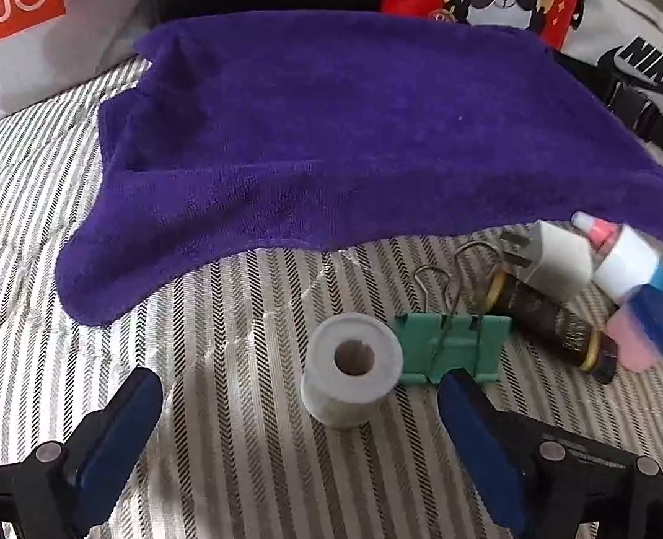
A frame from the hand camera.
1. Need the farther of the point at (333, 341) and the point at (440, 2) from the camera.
point at (440, 2)
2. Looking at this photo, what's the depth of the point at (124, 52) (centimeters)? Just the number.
26.3
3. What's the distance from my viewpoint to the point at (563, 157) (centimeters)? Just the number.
22.6
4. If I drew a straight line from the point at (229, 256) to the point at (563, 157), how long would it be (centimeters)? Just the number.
23.2
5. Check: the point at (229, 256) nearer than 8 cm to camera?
No.
